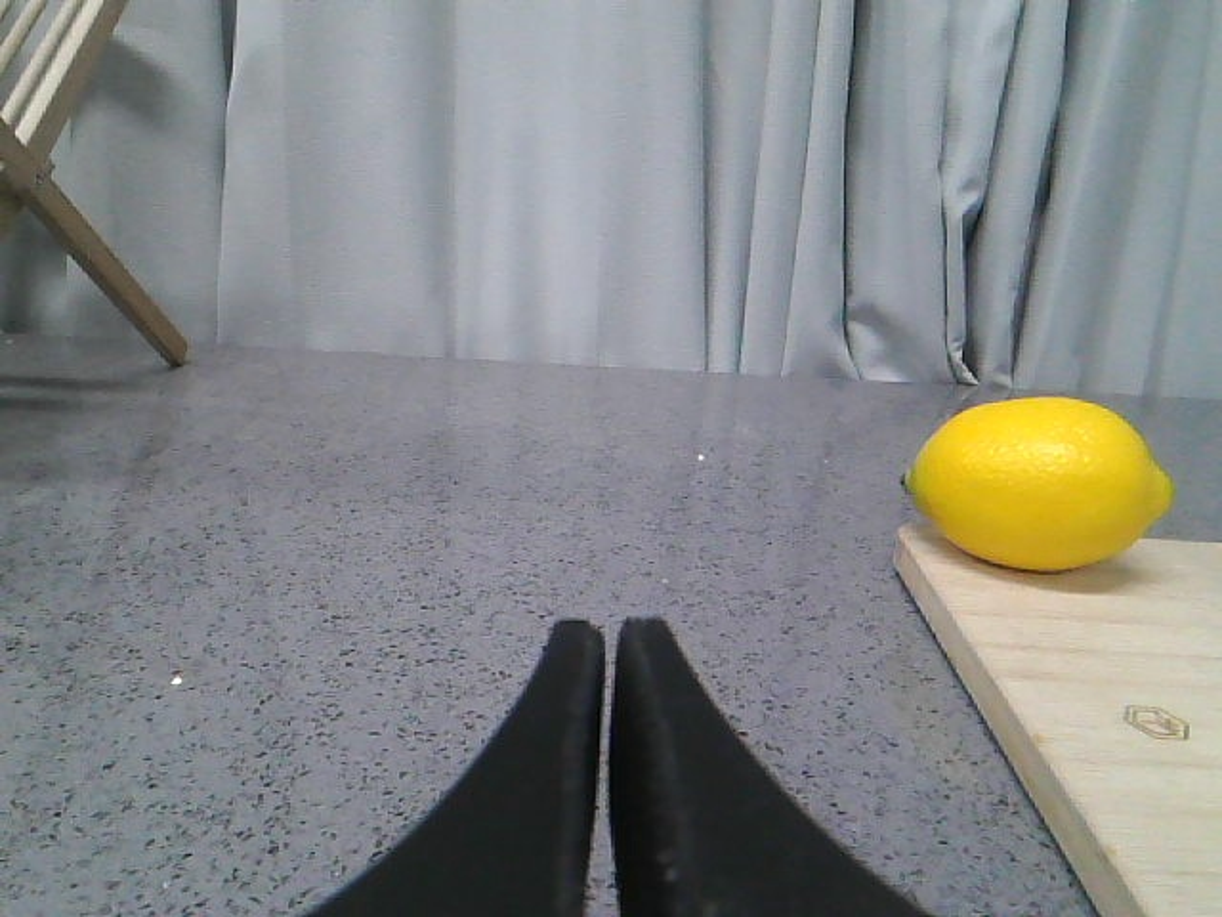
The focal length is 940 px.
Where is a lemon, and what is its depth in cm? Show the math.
Location: (1035, 484)
Opposite edges: (970, 553), (1111, 411)
Span in pixels = √((1111 - 970)² + (553 - 411)²) = 200 px
Physical span ≈ 7.3 cm
Distance = focal length · physical span / span in pixels = 940 · 7.3 / 200 = 34.3 cm
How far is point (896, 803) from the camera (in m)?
0.27
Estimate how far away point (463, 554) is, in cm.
40.3
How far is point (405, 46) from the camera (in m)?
0.67
